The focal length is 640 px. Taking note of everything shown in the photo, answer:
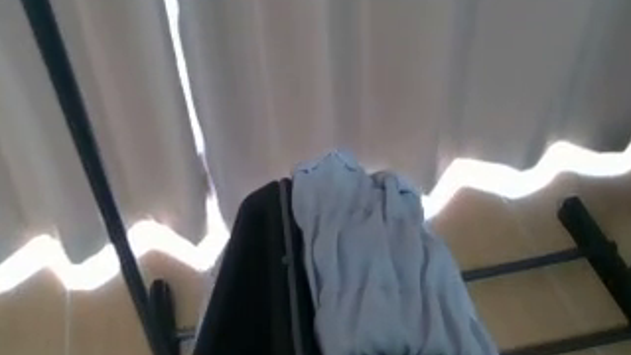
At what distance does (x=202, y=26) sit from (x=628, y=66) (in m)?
0.672

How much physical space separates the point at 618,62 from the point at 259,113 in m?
0.569

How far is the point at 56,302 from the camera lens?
1103mm

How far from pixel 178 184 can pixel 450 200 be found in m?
0.507

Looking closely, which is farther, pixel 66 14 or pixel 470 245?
pixel 470 245

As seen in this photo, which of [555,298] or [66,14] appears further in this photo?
[555,298]

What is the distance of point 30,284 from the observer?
113.2 cm

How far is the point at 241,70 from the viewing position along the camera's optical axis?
965 millimetres

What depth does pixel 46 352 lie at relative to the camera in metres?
1.032

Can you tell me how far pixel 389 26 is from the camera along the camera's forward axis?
959mm

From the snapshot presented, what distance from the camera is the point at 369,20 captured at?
3.118 ft

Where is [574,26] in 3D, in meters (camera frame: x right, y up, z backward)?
(0.380, 0.222, -1.010)

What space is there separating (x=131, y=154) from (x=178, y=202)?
0.443ft

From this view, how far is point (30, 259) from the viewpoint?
1.141 meters

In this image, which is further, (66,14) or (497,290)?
(497,290)

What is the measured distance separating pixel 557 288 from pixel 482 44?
0.419m

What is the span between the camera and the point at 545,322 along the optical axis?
103.9cm

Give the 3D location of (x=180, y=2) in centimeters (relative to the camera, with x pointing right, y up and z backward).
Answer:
(-18.8, 23.8, -88.2)

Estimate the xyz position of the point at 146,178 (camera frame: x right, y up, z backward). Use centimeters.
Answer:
(-28.6, -0.1, -105.3)

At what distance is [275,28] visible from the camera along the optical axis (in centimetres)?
93.2

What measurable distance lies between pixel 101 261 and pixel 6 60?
0.423m
